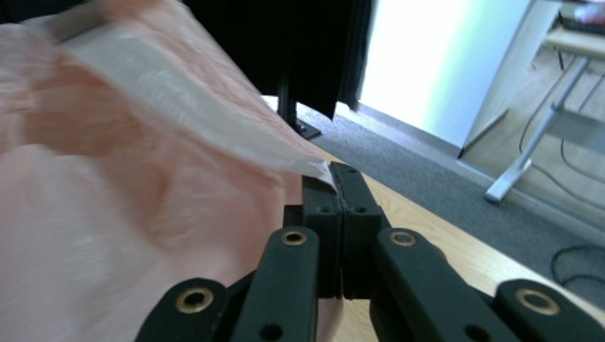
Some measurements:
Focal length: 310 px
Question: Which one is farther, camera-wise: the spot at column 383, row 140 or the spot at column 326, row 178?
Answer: The spot at column 383, row 140 is the more distant one.

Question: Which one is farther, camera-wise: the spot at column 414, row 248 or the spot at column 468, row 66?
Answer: The spot at column 468, row 66 is the more distant one.

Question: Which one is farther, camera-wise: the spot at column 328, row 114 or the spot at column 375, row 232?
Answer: The spot at column 328, row 114 is the more distant one.

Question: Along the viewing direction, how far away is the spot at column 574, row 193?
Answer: 1.6 m, roughly.

